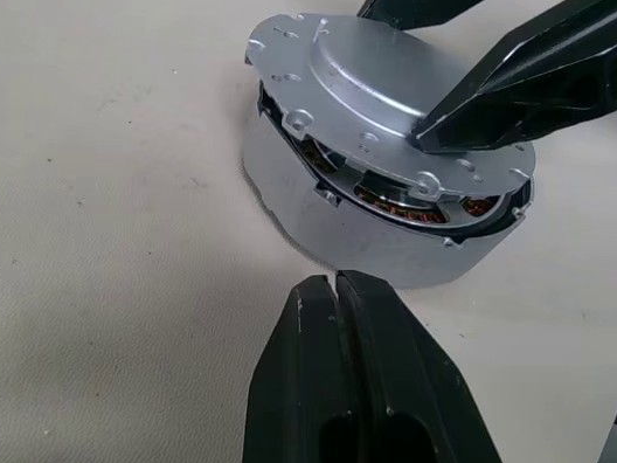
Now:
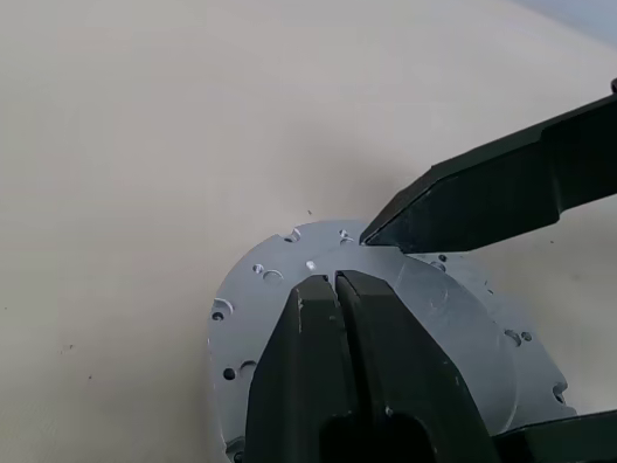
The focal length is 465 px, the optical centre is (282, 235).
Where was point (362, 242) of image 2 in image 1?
[359, 16]
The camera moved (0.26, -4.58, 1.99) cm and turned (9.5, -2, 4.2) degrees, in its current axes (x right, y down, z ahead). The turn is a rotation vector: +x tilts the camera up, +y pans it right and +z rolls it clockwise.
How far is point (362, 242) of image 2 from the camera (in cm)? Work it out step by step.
Same point in image 1: (359, 16)
Lens distortion: small
Without the rotation = (359, 16) rotated by (-9.5, 2, -4.2) degrees = (358, 98)
Disparity in y = 98 - 242 = -144 px
Pixels from centre = 98 - 235 = -137 px
Depth = (focal length * move down - pixels from centre * move ahead) / disparity = (465 * (-4.58) - (-137) * 1.99) / (-144) = (-2129.7 - (-272.63)) / (-144) = -1857.07 / (-144) = 12.9 cm
